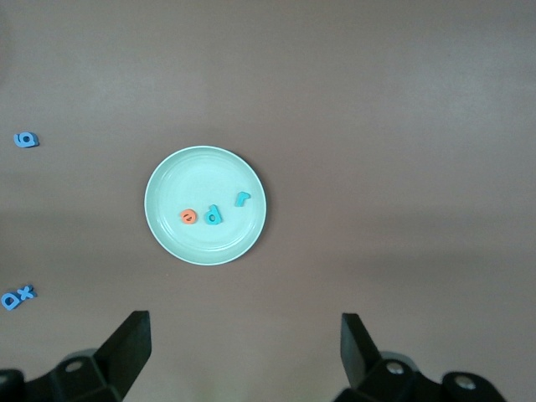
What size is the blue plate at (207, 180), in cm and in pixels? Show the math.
Actual size ≈ 19.8 cm
Opposite edges: (145, 205), (265, 205)
Apparent size = 265 − 145 = 120 px
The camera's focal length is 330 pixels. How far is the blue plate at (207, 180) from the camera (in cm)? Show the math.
Distance = focal length × actual size ÷ apparent size = 330 × 19.8 ÷ 120 = 54.5 cm
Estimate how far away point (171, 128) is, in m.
0.53
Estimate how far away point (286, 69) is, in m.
0.51
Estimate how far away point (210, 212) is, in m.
0.54
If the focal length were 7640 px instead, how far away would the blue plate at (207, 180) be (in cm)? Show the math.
Distance = focal length × actual size ÷ apparent size = 7640 × 19.8 ÷ 120 = 1260.6 cm
